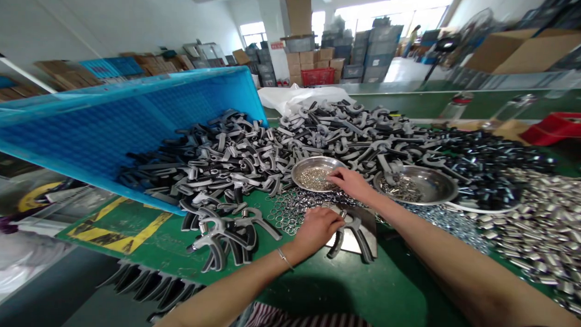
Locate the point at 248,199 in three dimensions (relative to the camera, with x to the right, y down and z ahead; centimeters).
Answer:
(-14.4, 17.0, 50.4)

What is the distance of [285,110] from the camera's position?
0.933 m

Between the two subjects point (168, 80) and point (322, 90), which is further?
point (322, 90)

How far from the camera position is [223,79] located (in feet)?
2.004

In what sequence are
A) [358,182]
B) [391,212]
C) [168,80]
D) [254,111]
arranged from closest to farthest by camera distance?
1. [391,212]
2. [358,182]
3. [168,80]
4. [254,111]

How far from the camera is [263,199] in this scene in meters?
0.496

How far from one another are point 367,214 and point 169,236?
580 mm

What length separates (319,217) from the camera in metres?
0.310

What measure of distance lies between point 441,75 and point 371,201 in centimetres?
248.6

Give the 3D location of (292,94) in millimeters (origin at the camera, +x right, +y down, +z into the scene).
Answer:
(21, -596, 970)

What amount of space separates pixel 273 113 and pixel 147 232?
1.193m

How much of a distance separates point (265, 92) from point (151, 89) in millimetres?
943

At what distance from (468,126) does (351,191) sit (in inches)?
34.78

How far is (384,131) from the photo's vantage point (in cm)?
56.2

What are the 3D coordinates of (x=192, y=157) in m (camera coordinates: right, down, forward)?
(-0.342, -0.024, 0.539)

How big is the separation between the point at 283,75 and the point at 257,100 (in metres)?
4.028

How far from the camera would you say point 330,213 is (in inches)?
12.84

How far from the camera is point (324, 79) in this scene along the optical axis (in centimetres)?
309.8

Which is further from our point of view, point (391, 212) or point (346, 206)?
point (346, 206)

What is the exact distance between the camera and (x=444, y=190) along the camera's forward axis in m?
0.342

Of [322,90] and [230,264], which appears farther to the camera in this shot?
[322,90]

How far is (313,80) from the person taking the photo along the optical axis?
315.3 centimetres

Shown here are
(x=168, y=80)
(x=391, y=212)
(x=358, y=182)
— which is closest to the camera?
(x=391, y=212)
